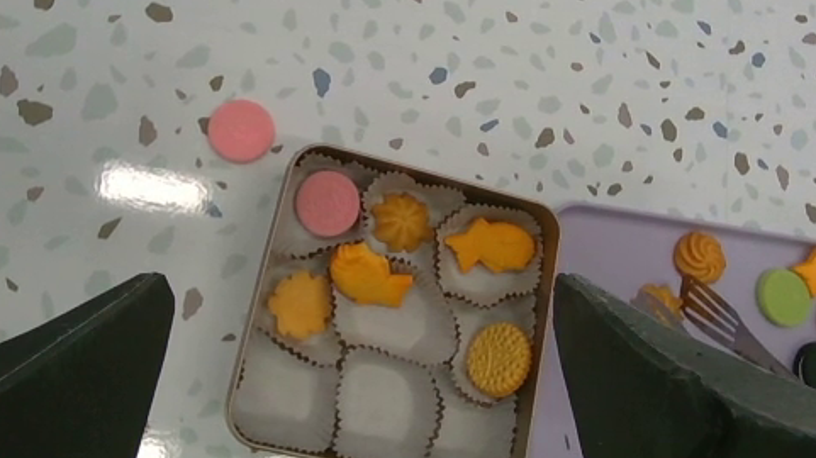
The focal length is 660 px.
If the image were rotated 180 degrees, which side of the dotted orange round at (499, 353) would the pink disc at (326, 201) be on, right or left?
right
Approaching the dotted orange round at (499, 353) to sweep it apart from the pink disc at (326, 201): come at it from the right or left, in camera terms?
left
